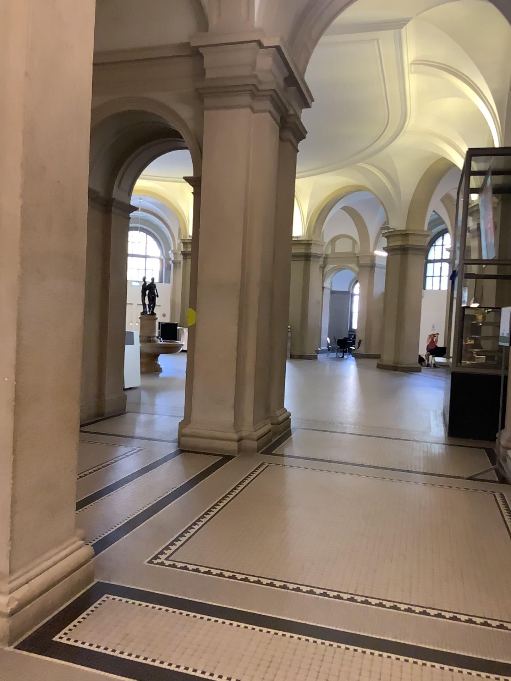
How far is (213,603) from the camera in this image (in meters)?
3.07

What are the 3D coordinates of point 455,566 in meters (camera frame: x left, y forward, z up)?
(-1.32, 3.72, -1.53)

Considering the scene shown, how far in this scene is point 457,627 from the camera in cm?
296

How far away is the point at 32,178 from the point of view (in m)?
2.78

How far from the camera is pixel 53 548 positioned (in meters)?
2.99

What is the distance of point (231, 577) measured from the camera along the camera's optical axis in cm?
338

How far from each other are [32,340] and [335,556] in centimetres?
239

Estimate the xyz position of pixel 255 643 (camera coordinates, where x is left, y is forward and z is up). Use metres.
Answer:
(-0.01, 2.72, -1.49)

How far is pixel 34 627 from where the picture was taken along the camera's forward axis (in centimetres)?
273

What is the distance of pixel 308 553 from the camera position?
378 centimetres

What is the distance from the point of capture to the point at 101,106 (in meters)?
3.35

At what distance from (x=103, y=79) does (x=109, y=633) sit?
9.76 ft

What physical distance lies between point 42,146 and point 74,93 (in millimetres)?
352

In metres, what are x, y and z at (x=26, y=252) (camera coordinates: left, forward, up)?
(1.09, 2.72, 0.39)

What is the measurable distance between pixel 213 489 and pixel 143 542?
1.21 meters

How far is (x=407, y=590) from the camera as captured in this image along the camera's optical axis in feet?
11.0
